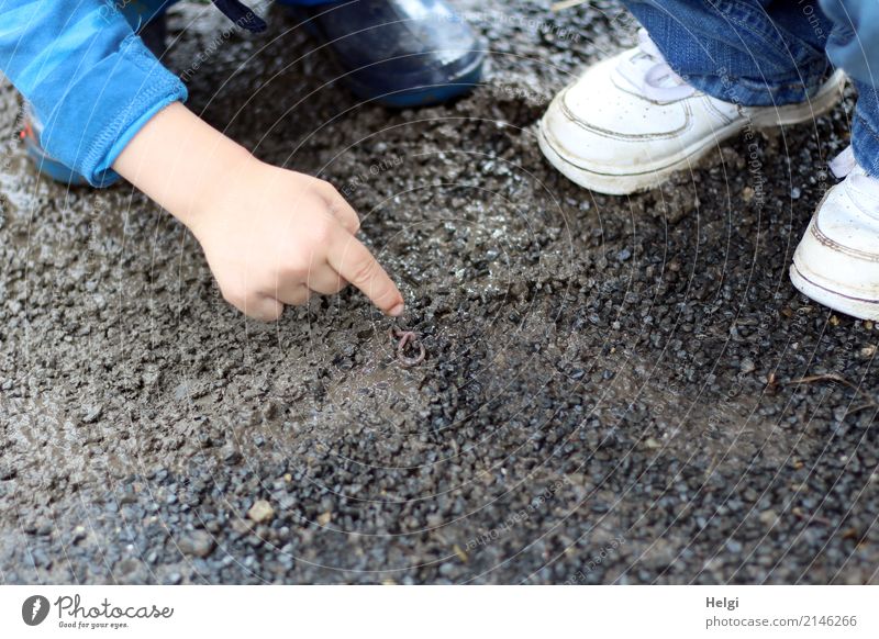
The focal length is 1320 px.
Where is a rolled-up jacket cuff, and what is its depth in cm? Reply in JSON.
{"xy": [108, 110], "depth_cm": 60.5}
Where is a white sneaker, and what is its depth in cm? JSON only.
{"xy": [648, 121], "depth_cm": 70.8}
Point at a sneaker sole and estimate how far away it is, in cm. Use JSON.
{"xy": [696, 150], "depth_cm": 71.7}
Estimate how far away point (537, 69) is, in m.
0.788
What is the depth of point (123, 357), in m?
0.655
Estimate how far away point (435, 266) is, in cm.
68.5
